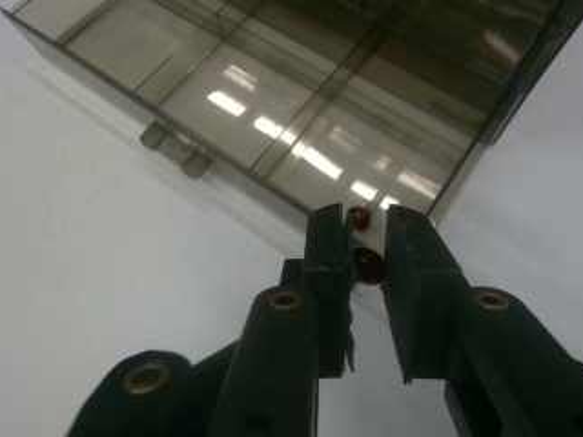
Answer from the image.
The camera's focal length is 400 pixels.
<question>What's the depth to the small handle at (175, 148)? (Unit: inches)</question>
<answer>Depth: 7.1 in.</answer>
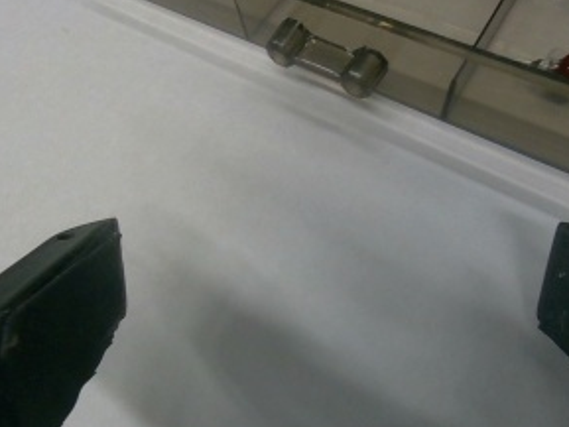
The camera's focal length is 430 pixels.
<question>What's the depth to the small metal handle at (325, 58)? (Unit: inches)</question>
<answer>Depth: 4.8 in.</answer>
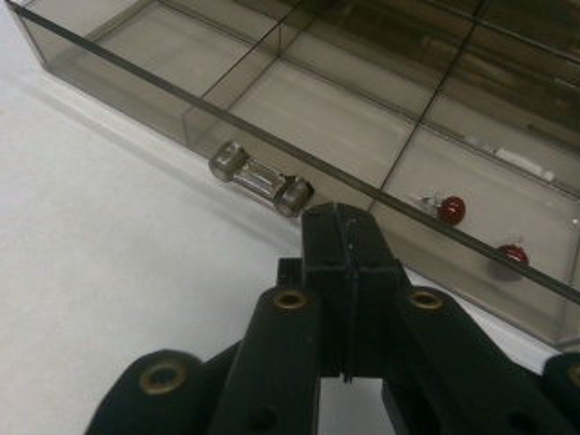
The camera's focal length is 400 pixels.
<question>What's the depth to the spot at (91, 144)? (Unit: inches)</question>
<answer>Depth: 6.0 in.</answer>
